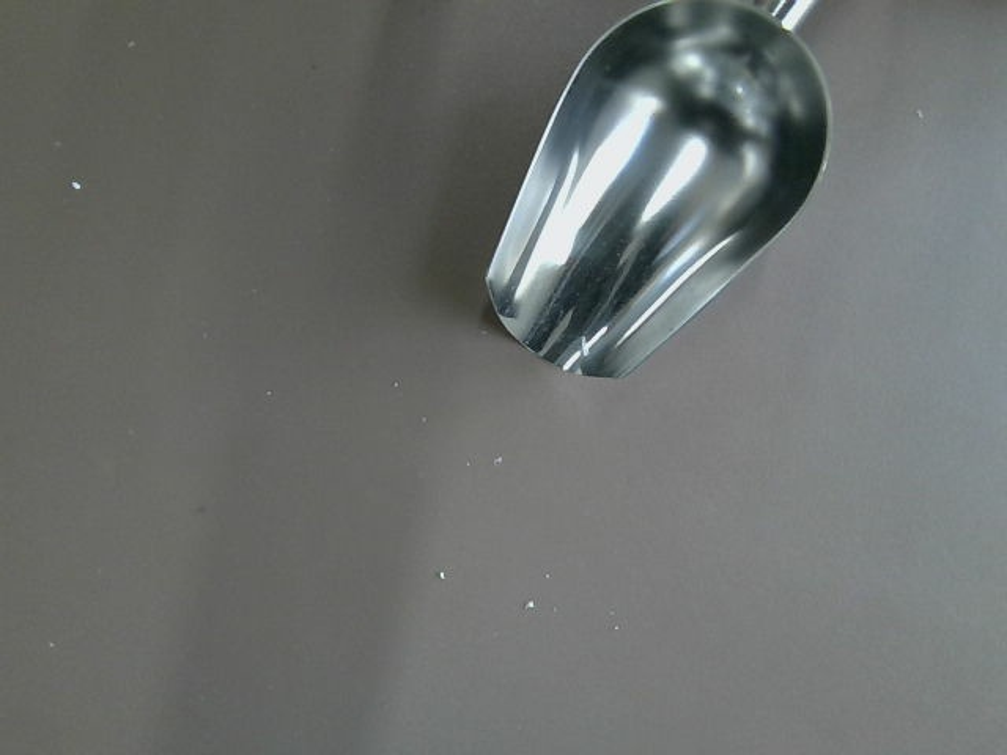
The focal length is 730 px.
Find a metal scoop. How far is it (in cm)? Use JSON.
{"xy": [683, 145], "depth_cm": 28.0}
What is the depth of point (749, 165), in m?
0.277
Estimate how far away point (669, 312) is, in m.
0.281
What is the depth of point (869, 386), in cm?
30.7
